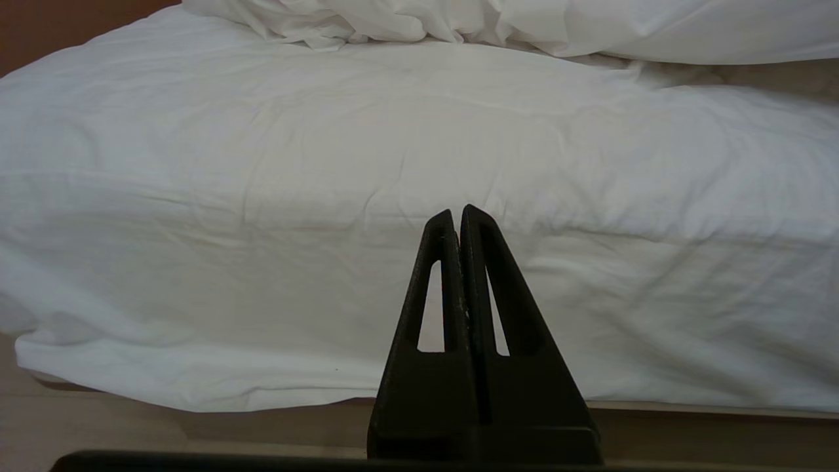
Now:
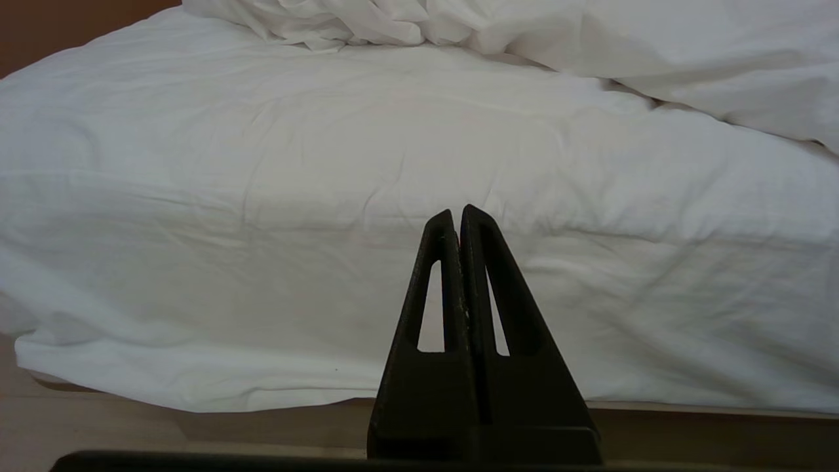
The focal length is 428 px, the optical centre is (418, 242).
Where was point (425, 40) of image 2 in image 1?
[427, 35]
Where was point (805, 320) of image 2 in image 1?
[807, 320]
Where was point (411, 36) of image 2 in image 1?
[413, 31]
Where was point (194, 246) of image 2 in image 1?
[194, 245]
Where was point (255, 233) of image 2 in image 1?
[255, 232]
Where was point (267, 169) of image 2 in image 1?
[266, 168]
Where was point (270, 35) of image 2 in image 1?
[270, 34]
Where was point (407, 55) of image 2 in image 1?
[407, 53]
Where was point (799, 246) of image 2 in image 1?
[801, 246]
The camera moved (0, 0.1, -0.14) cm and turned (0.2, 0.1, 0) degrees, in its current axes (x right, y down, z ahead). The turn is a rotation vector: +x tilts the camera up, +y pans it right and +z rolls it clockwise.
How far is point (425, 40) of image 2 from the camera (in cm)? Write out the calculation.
Same point in image 1: (427, 35)
Lens distortion: small
Without the rotation = (427, 35) rotated by (-0.2, -0.1, 0) degrees = (426, 37)
Disparity in y = 37 - 40 = -3 px, too small to triangulate
Estimated depth: about 65.1 cm
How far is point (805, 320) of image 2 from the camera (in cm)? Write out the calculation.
Same point in image 1: (807, 320)
Lens distortion: small
Without the rotation = (807, 320) rotated by (-0.2, -0.1, 0) degrees = (806, 321)
Disparity in x = 806 - 805 = 1 px, too small to triangulate
Estimated depth: about 40.5 cm
